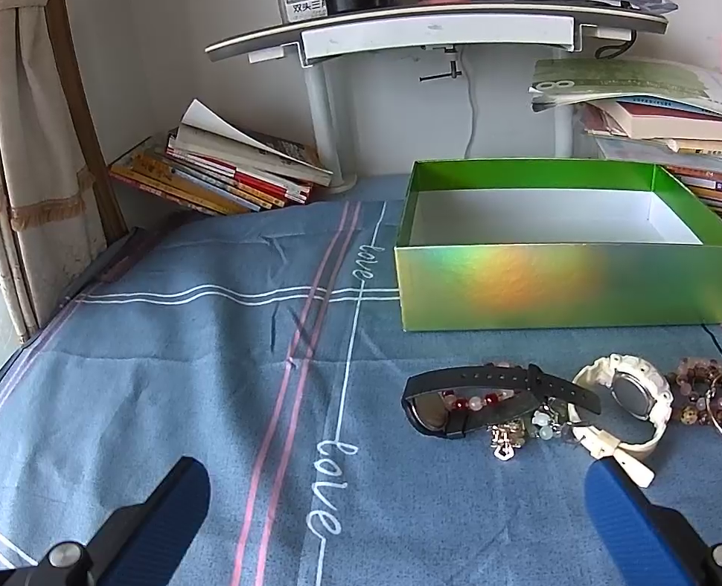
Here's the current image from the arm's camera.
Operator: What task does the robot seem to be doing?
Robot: Putting watches and bracelets in a box
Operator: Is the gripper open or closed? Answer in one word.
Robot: Open
Operator: Say which is more distant from the camera: the cloth at (173, 378) or the surface at (170, 321).
Robot: surface at (170, 321)
Operator: Is the surface at (627, 523) set back farther from the camera than the surface at (676, 409)?
Robot: No
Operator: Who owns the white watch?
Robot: Can't tell from the photo
